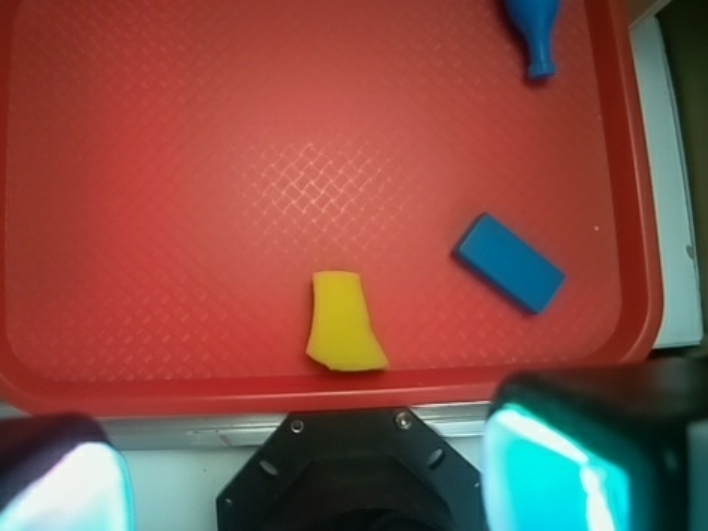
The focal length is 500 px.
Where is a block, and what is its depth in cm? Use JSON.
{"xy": [509, 262], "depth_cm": 30.2}
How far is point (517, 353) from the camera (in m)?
0.305
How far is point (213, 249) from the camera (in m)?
0.308
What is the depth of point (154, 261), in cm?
30.7
